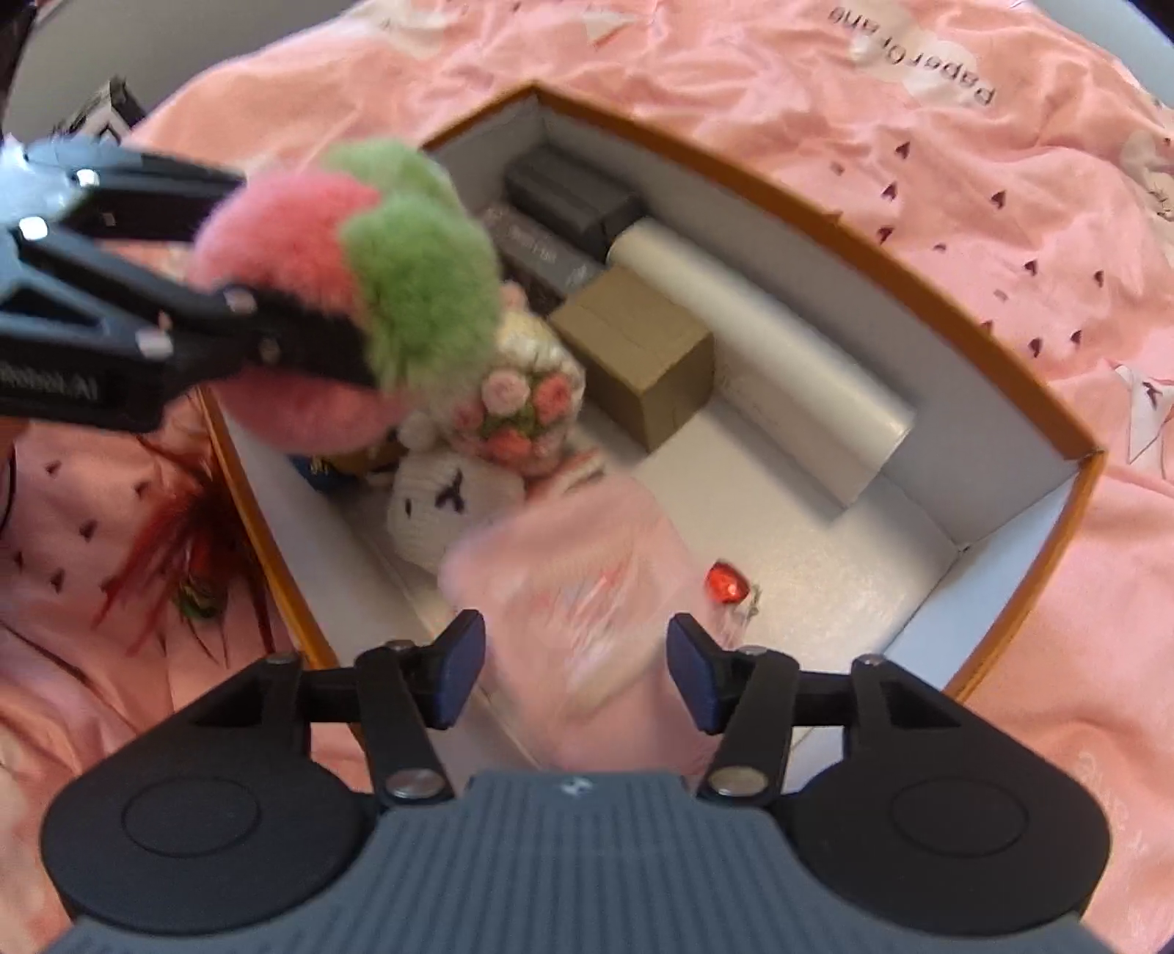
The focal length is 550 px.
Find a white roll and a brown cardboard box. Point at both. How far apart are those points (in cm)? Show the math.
White roll: pixel (780, 372), depth ~ 20.7 cm
Brown cardboard box: pixel (646, 352), depth ~ 21.8 cm
Gap in the image plane ~ 5.4 cm
Depth gap = 21.8 - 20.7 = 1.1 cm
Total distance = sqrt(gap in the image plane**2 + depth gap**2) = sqrt(5.4**2 + 1.1**2) = 5.5 cm
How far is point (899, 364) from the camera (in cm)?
17.8
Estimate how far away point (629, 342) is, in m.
0.221
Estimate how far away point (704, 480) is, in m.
0.252
